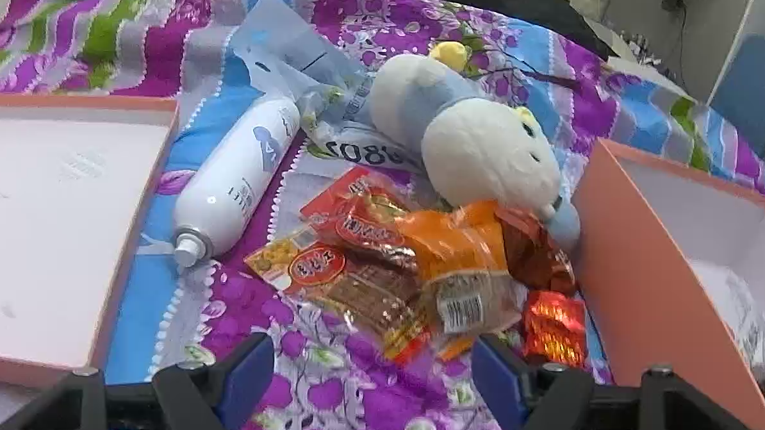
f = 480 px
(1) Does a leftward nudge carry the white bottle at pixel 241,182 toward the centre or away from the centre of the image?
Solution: Away from the centre
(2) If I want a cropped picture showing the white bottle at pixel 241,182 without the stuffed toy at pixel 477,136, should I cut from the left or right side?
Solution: Right
